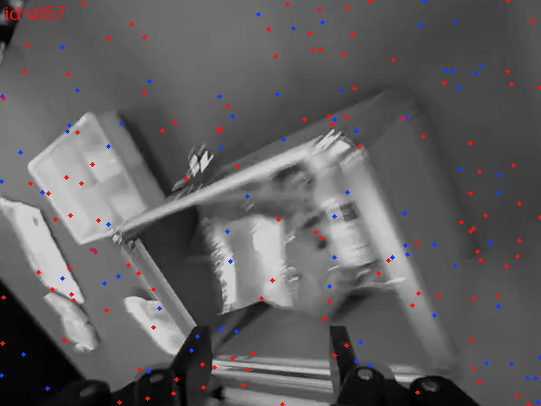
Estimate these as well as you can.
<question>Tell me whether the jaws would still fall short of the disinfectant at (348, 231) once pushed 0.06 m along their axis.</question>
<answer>yes</answer>
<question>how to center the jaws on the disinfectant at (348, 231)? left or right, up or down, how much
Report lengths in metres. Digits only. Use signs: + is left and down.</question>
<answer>(-0.052, -0.030)</answer>
